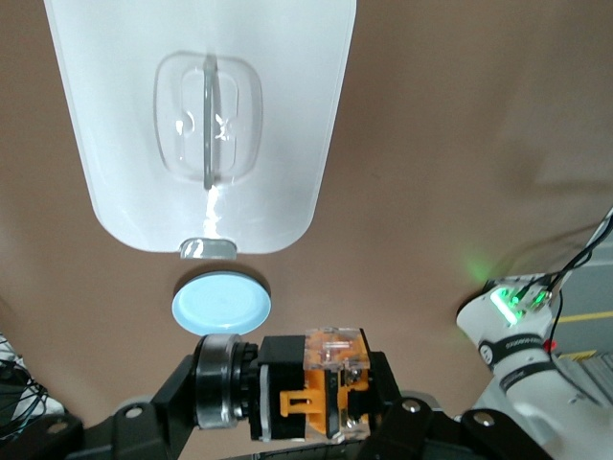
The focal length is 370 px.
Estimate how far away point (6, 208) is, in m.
0.53
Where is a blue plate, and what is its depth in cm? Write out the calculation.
Location: (220, 302)
Opposite edges: (172, 304), (270, 301)
Size in pixels = √((270 − 172)² + (304 − 301)²) = 98 px
True size ≈ 18.5 cm
Depth = focal length × true size ÷ size in pixels = 370 × 18.5 ÷ 98 = 69.8 cm
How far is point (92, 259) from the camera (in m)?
0.62
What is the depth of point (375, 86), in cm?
50.7
